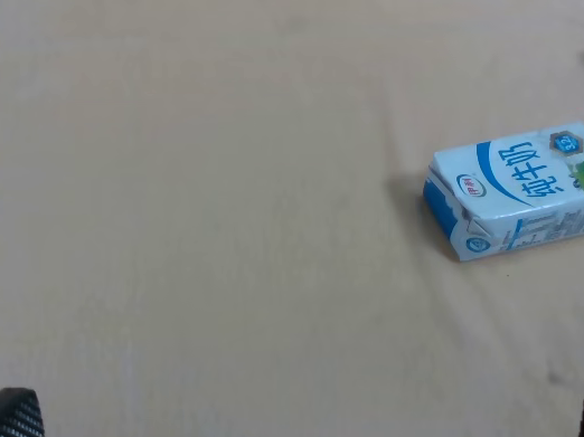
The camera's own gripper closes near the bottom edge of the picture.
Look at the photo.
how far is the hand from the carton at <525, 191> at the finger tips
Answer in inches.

approximately 13.4in

